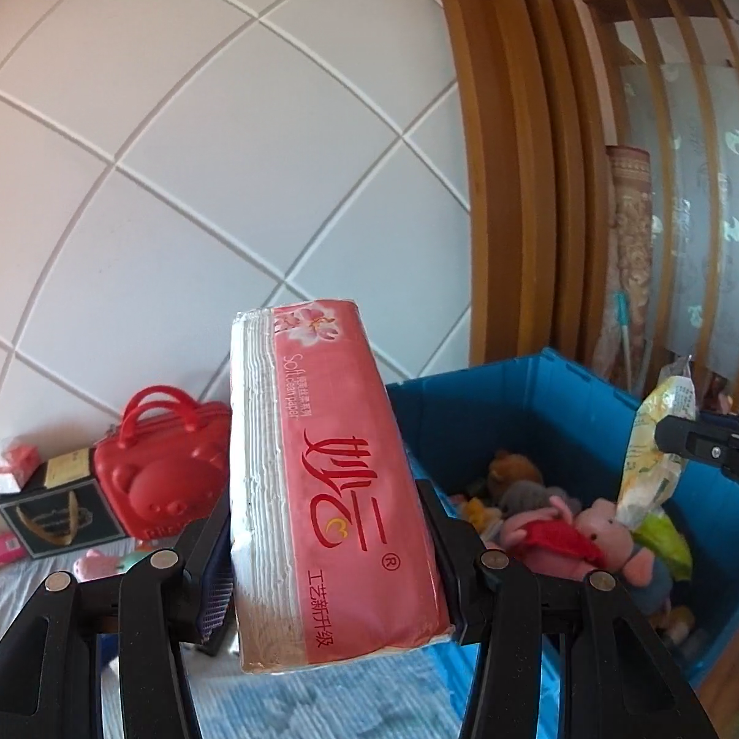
### How wide do my fingers need to spread to hold the pink tissue pack @ (333, 551)? Measure in centimetres.
Best guess: 4.4 centimetres.

### Find the distance between the pink tissue pack @ (333, 551) and the camera. Measure in centimetres.
Looks like 7.6 centimetres.

